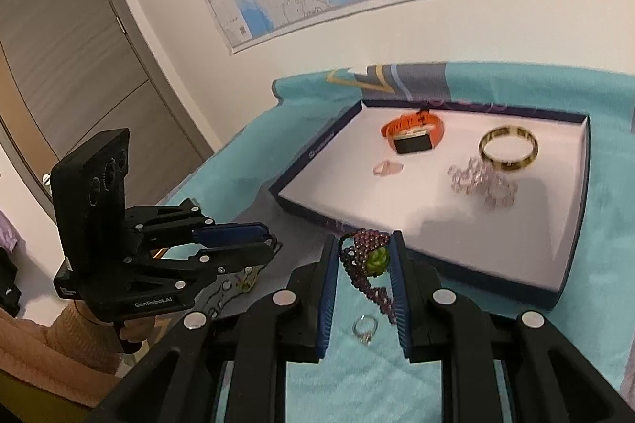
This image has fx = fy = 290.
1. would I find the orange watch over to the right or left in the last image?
right
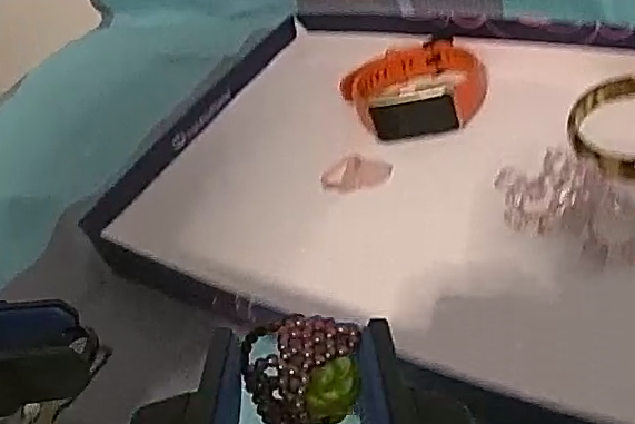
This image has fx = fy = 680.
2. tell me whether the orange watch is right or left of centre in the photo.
right
